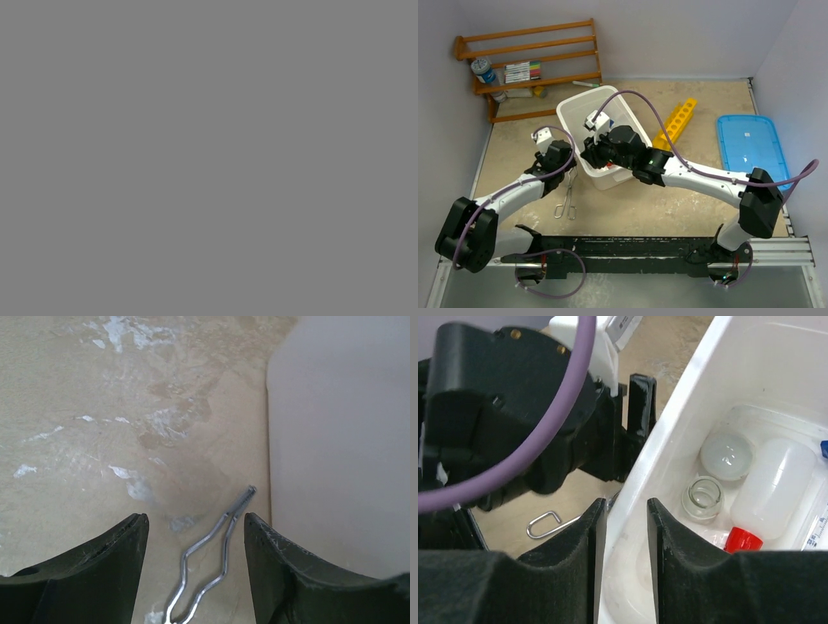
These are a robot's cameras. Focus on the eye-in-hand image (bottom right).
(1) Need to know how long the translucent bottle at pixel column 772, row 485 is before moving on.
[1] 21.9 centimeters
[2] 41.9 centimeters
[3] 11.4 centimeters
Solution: [3]
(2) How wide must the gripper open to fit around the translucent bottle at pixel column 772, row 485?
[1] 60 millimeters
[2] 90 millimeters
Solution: [1]
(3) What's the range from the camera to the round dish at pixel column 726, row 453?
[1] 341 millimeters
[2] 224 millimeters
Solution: [1]
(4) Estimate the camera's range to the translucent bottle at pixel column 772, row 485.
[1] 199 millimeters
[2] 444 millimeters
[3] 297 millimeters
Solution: [3]
